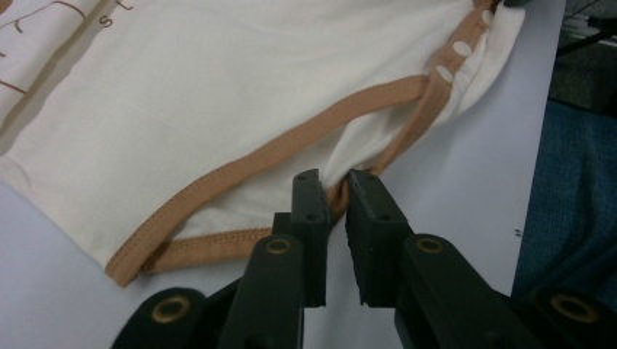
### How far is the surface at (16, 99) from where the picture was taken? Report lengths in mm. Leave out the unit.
159

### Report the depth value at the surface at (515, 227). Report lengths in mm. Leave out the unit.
128

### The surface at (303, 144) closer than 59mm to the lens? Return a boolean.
False

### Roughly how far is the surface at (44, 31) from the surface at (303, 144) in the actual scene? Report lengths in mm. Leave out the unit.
174

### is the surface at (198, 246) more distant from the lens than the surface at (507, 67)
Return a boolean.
False

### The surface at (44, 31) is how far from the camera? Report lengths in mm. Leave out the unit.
176

